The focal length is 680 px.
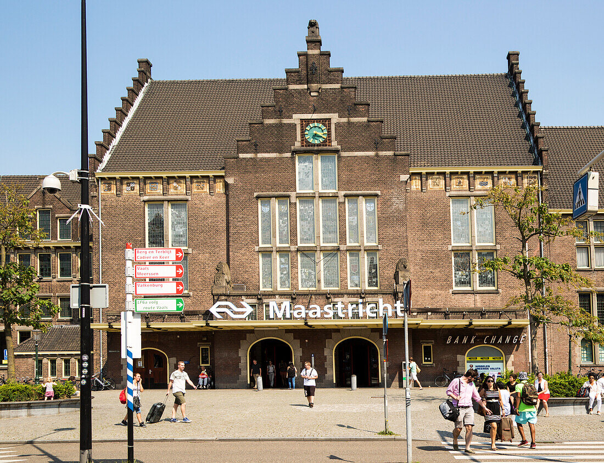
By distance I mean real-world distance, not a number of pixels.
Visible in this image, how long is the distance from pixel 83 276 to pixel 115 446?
5.38m

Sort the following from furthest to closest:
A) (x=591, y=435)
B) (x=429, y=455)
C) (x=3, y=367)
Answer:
(x=3, y=367) → (x=591, y=435) → (x=429, y=455)

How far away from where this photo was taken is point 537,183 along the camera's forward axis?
1460 inches

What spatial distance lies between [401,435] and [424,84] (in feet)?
103

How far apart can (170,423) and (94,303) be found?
7374mm

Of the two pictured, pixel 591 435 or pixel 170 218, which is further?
pixel 170 218

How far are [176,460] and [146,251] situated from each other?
4.76m

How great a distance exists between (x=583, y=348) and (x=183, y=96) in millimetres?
29003

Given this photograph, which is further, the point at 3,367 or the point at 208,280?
the point at 3,367

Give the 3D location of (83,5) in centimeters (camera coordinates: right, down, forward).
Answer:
(-494, -512, 1544)

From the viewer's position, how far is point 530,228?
92.0ft

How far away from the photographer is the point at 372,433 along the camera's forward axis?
18531 mm

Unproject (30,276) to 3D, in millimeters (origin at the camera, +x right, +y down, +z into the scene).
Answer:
(-12841, 2129, 32281)

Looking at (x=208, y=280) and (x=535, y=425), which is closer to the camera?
(x=535, y=425)

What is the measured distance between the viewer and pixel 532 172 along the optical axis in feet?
122

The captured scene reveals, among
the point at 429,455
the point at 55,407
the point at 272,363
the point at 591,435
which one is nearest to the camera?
the point at 429,455

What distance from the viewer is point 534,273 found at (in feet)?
92.6

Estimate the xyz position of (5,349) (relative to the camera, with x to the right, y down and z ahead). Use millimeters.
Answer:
(-19511, 7761, 44875)

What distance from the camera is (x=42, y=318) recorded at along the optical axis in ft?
150

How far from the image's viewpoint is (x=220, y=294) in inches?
1390

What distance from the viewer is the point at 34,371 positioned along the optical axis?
42.4 m

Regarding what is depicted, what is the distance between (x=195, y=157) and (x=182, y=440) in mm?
23770

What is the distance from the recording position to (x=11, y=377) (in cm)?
3172
